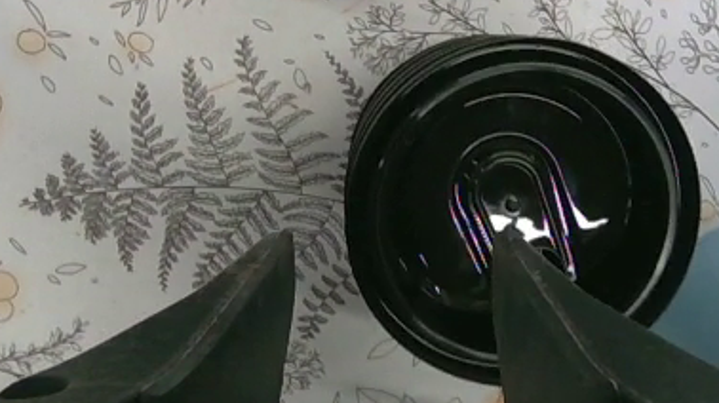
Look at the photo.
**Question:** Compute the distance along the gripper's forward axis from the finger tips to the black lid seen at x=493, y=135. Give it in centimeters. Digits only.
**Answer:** 4.9

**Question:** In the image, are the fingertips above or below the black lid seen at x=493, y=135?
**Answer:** Below.

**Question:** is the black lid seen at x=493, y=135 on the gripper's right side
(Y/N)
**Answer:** Y.

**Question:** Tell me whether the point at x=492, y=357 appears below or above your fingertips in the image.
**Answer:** Below.

